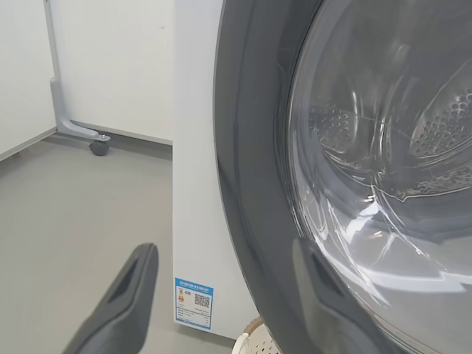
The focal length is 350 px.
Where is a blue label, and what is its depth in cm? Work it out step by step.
Location: (194, 302)
Endpoints: (174, 303), (211, 305)
Size in pixels = sqrt((211 - 174)**2 + (305 - 303)**2) = 37 px
True size ~ 6.4 cm
Distance = focal length * true size / size in pixels = 350 * 6.4 / 37 = 60.5 cm
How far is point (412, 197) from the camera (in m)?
0.422
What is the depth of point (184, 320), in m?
0.603
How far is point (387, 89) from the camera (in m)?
0.368
